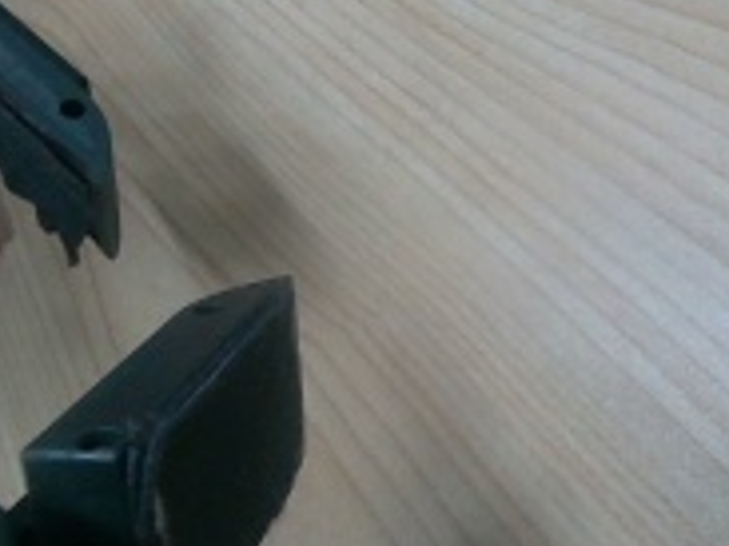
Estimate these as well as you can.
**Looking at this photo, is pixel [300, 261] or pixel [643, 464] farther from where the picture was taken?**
pixel [300, 261]

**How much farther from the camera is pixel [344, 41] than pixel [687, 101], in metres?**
about 0.048m

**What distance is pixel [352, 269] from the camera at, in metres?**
about 0.156m

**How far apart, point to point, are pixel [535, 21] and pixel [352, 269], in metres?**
about 0.069m

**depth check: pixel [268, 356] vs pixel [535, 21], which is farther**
pixel [535, 21]

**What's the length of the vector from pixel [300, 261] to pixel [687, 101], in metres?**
about 0.076m

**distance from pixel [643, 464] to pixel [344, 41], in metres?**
about 0.123m

